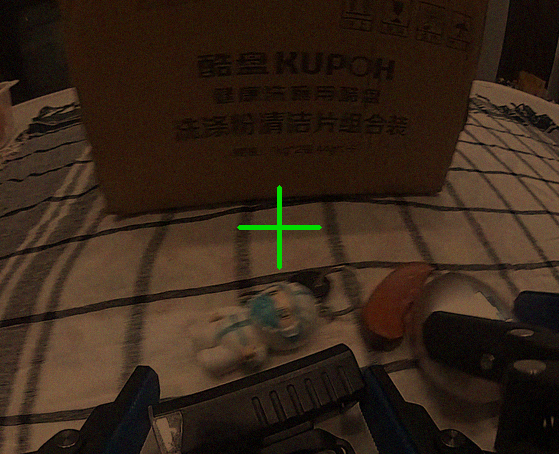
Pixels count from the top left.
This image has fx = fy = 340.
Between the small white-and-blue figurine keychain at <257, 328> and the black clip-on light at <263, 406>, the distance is 1.3 in.
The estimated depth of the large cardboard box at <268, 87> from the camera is 6.5 in.
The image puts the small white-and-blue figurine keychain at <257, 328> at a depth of 4.8 in.
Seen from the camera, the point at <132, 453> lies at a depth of 3.0 in.
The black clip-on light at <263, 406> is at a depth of 3.7 in.
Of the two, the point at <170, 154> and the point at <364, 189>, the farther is the point at <364, 189>.
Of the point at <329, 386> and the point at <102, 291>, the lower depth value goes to the point at <329, 386>.
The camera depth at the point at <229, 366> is 4.7 in.
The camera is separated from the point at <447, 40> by 6.1 in.
